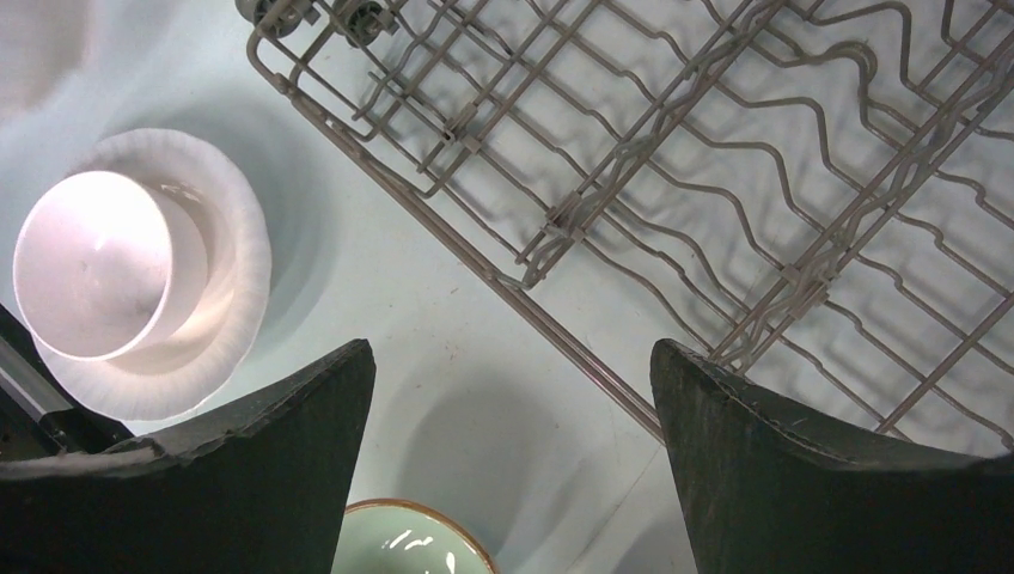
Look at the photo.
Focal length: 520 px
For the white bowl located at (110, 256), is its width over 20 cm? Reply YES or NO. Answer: NO.
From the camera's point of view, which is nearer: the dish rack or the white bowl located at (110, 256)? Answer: The dish rack sits closer.
